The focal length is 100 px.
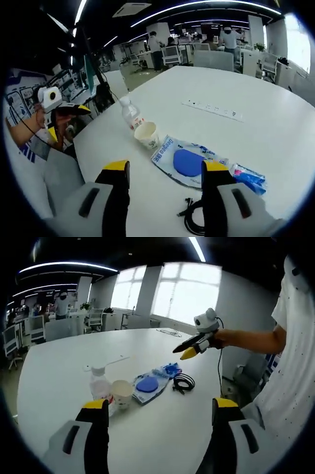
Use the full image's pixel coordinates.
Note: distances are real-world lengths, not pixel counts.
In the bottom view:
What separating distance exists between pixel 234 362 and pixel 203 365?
5.983 ft

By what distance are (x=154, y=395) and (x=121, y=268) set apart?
497.7 cm

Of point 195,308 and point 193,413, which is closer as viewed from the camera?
point 193,413

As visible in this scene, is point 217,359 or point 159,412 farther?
point 217,359

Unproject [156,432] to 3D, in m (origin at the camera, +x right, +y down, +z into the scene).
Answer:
(-0.012, 0.225, 0.239)

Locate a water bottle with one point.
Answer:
[99, 385]

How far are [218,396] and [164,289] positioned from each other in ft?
9.613

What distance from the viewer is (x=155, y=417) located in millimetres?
291

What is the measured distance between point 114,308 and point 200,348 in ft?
14.390

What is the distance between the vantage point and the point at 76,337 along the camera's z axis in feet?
2.303

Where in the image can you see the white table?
[64, 360]

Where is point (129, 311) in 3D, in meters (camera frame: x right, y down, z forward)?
(-1.090, -1.498, 3.284)

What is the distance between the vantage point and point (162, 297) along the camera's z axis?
103.16 inches

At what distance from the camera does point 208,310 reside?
291 millimetres

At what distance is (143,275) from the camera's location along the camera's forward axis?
275.7 centimetres

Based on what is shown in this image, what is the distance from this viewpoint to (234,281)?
4.817 feet

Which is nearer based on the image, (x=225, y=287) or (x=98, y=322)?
(x=225, y=287)

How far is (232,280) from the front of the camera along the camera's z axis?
1489mm

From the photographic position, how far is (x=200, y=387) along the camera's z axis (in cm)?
49.0
